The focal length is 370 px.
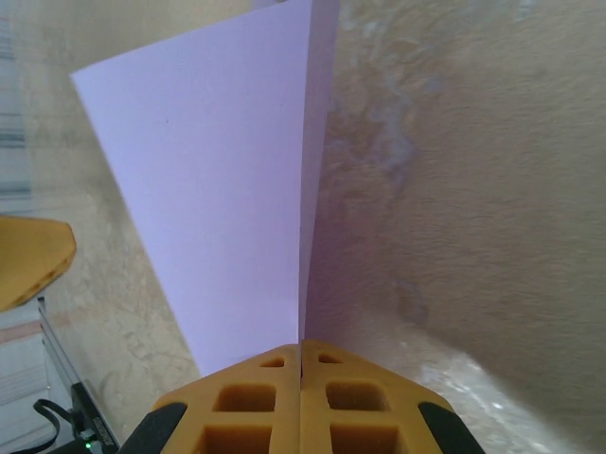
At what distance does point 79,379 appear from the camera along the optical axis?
45.2 centimetres

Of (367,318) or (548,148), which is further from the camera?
(367,318)

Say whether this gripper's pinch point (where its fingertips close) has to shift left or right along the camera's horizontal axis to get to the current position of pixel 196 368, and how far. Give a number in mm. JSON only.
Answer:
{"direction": "left", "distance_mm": 59}

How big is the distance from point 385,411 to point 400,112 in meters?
0.072

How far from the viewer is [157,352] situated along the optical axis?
0.248 metres

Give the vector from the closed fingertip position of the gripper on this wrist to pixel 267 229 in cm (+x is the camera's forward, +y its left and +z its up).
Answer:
(1.4, 1.0, 3.3)

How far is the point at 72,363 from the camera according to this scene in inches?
18.35

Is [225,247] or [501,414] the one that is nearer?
[501,414]

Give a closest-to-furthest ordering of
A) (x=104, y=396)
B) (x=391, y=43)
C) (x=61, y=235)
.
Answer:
(x=391, y=43), (x=61, y=235), (x=104, y=396)

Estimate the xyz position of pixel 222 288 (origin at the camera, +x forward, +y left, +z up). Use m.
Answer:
(0.119, 0.025, -0.021)

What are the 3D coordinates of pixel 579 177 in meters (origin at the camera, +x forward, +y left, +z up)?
(0.073, -0.055, 0.009)

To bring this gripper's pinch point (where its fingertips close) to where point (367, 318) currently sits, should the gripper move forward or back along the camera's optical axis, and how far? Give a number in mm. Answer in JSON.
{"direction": "forward", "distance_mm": 22}

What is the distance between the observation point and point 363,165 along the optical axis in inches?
4.30

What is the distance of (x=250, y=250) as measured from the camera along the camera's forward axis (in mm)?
111

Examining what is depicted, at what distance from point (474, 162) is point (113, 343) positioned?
33.4 centimetres

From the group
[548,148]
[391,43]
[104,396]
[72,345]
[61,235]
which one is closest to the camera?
[548,148]

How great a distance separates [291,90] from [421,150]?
37 mm

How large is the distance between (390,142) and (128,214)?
0.205 m

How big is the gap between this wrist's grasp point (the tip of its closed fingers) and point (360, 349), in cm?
3.3

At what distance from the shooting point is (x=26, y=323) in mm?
589

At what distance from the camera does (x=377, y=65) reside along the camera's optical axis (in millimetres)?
101

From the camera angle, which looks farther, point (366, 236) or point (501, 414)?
point (366, 236)

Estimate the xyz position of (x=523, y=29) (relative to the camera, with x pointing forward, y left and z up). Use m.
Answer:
(0.076, -0.046, 0.040)

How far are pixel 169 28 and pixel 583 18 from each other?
0.167m

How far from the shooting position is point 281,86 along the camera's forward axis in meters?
0.098

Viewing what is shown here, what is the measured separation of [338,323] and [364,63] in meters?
0.082

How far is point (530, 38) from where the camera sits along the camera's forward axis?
0.075 meters
